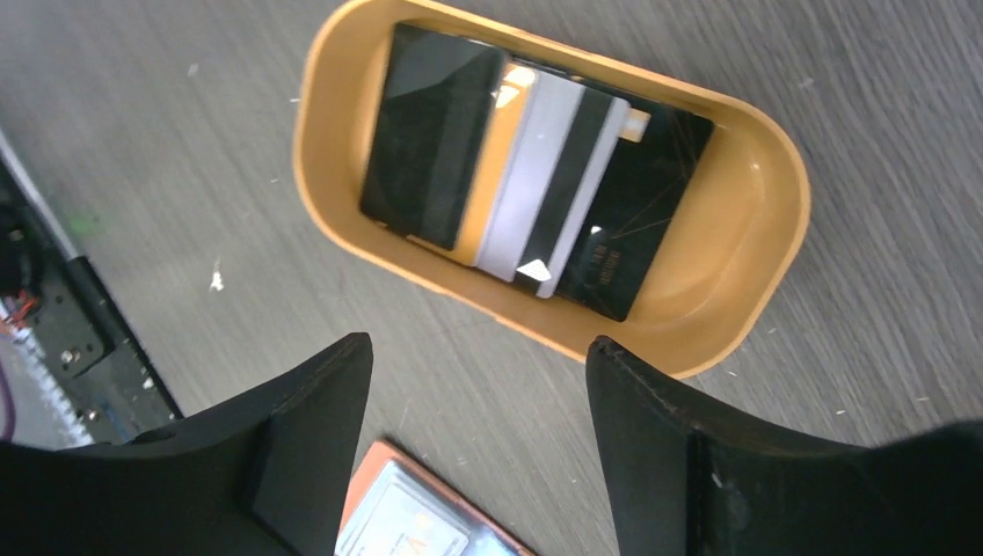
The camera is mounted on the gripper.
**Give me the longest visible dimension of the black VIP credit card at <445, 70>. Roughly is fine.**
That's around 9 centimetres.

